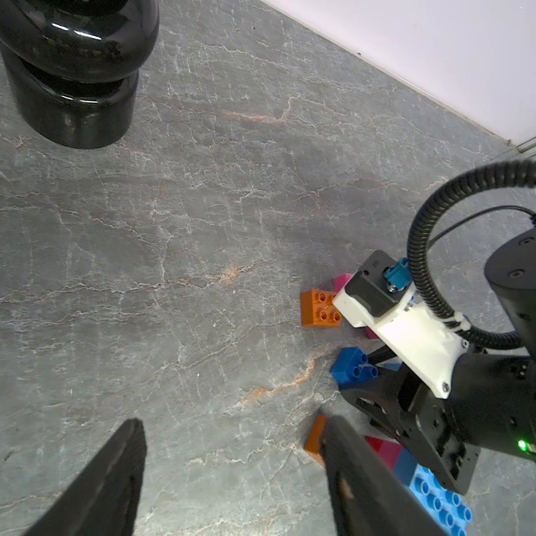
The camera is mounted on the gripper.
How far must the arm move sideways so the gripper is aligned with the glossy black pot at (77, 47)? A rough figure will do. left 87 millimetres
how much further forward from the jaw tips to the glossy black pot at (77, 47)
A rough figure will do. 145 millimetres
